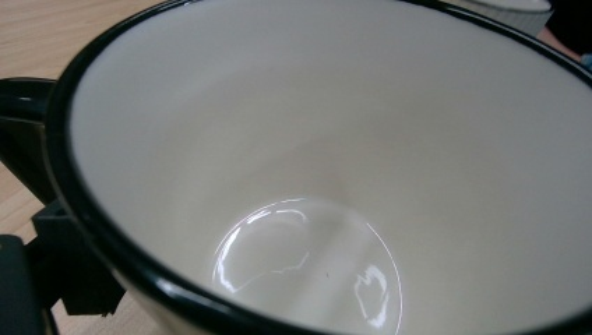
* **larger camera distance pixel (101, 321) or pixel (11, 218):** pixel (11, 218)
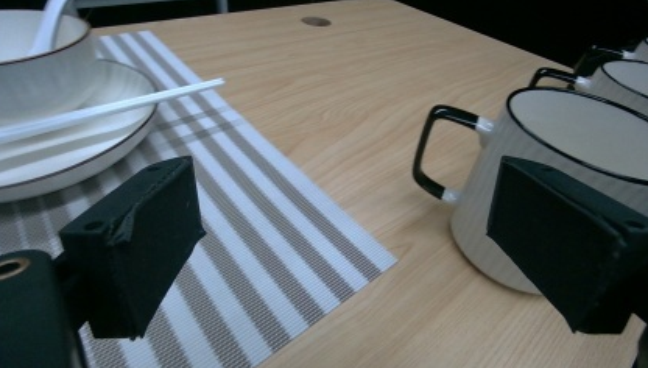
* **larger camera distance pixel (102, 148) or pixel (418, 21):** pixel (418, 21)
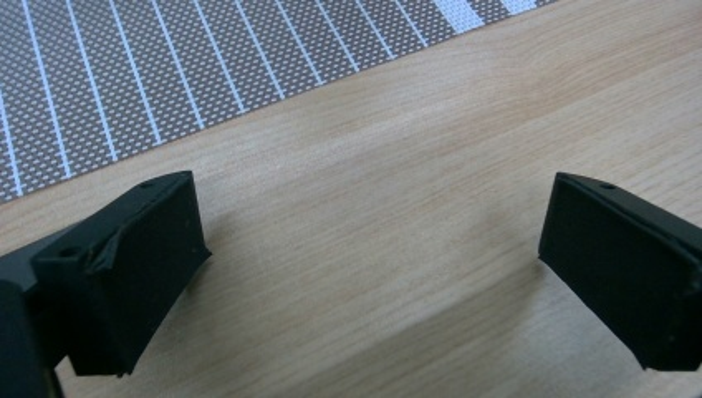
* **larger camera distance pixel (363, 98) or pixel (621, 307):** pixel (363, 98)
